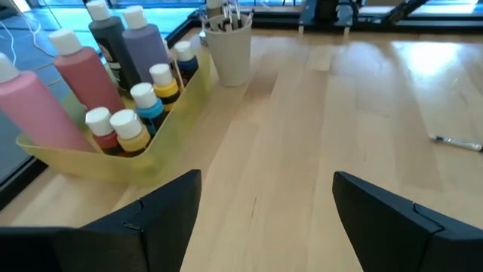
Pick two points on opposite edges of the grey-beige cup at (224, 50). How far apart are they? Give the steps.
Physical span ~ 6.9 cm
Edge pixels: (210, 50), (250, 50)
Span in the image = 250 - 210 = 40 px
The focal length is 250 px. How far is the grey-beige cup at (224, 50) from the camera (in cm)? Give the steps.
Depth = focal length * physical span / span in the image = 250 * 6.9 / 40 = 43.1 cm
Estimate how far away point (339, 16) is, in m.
0.592
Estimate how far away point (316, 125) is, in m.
0.373
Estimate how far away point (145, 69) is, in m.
0.360
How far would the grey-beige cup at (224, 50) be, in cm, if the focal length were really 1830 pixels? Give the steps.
Depth = focal length * physical span / span in the image = 1830 * 6.9 / 40 = 315.7 cm
